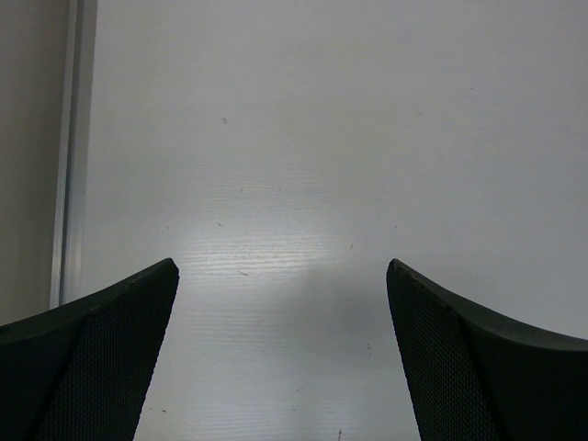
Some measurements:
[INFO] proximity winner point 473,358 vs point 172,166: point 473,358
